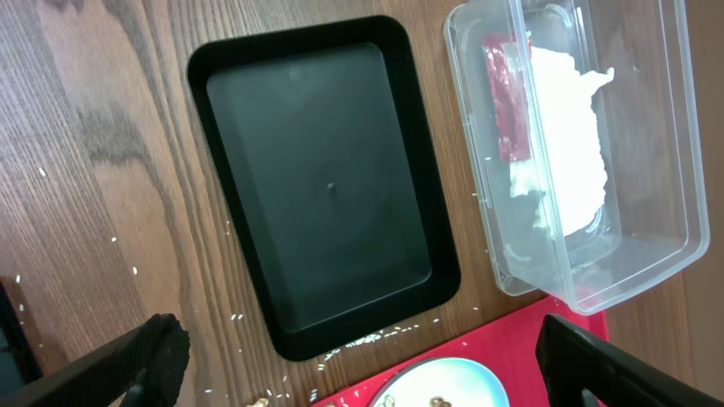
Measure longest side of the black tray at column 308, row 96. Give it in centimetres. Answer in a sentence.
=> The longest side of the black tray at column 308, row 96 is approximately 28.4 centimetres.
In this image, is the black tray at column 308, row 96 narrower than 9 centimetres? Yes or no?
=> no
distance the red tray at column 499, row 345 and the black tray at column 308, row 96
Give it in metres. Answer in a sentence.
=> The black tray at column 308, row 96 lies at a distance from the red tray at column 499, row 345 of about 0.348 metres.
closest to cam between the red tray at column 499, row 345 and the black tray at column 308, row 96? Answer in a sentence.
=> Between the black tray at column 308, row 96 and the red tray at column 499, row 345, the nearer to the camera turns out to be the black tray.
